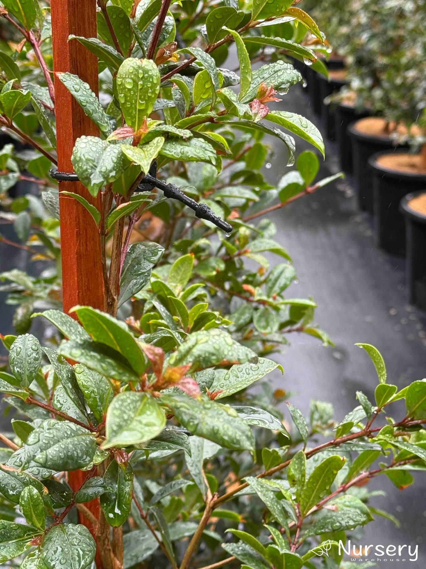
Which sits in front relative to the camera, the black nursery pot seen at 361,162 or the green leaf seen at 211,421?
green leaf
